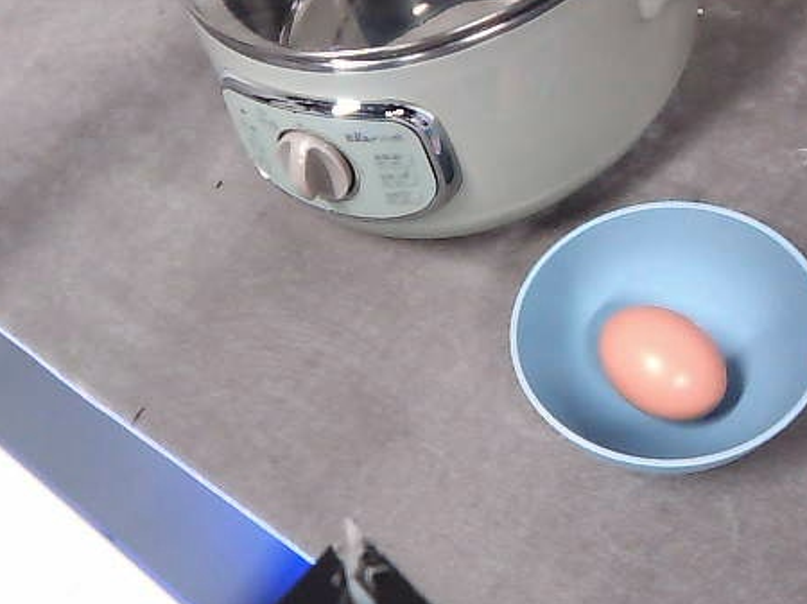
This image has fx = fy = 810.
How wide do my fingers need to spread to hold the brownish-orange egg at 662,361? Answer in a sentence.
Side to side, the width of the brownish-orange egg at 662,361 is about 4.1 centimeters.
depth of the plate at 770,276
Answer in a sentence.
From where the picture was taken, the plate at 770,276 is about 33.6 centimeters away.
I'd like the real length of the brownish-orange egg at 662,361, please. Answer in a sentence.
Taking its longest dimension, the brownish-orange egg at 662,361 measures about 5.8 centimeters.
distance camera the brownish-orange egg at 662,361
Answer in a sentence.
The brownish-orange egg at 662,361 is at a depth of 34.0 centimeters.
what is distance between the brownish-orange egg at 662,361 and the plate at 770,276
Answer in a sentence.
From the brownish-orange egg at 662,361 to the plate at 770,276 it is 5.5 centimeters.
